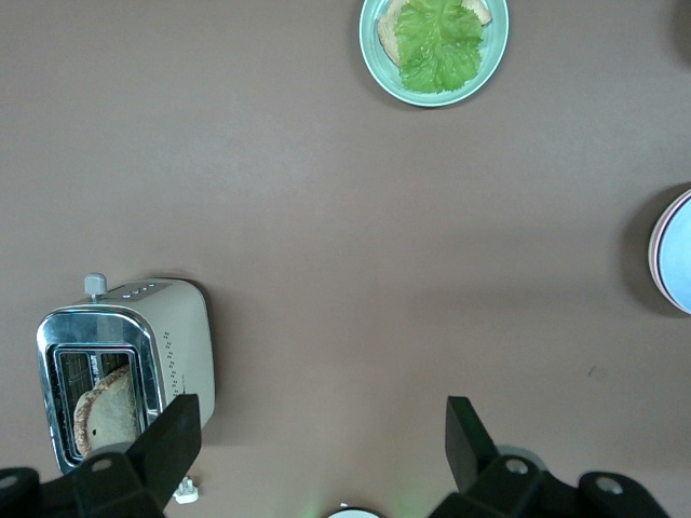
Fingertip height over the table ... 47.8 cm.
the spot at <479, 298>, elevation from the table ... 0.0 cm.
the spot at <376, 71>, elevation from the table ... 1.8 cm.
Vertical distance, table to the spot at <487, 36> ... 1.7 cm.
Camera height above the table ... 62.8 cm.
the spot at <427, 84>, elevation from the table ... 1.7 cm.
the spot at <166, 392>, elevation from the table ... 16.1 cm.
